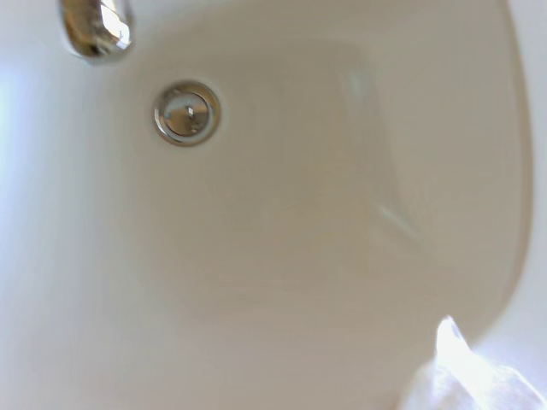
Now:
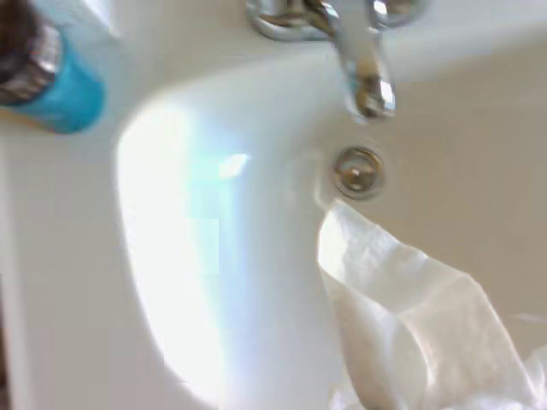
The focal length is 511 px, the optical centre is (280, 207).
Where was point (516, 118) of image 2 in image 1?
[374, 32]
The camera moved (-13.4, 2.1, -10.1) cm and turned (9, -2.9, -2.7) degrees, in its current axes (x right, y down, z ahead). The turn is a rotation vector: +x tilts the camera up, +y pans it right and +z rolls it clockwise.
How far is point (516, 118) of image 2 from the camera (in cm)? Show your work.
Match in image 1: (374, 32)
Lens distortion: small
Without the rotation = (374, 32) rotated by (-9, 2.9, 2.7) degrees = (403, 121)
Parallax in x = 403 - 516 = -113 px
Pixels from centre = 403 - 280 = 123 px
Depth = (focal length * move right - pixels from centre * move ahead) / parallax = (511 * (-13.4) - 123 * (-10.1)) / (-113) = (-6847.4 - (-1242.3)) / (-113) = -5605.1 / (-113) = 49.6 cm
